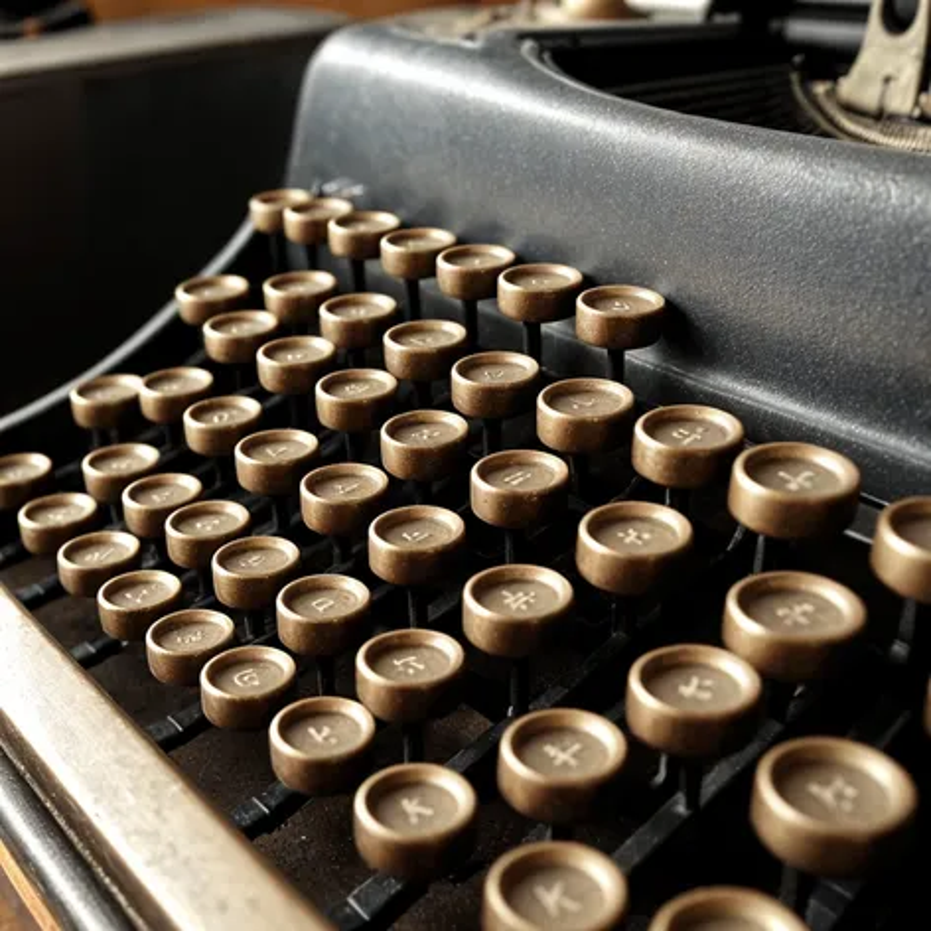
### Please report the distance between the lens and the round typewriter key at x=691, y=705. Answer in m. Roughly is fine.
0.19 meters.

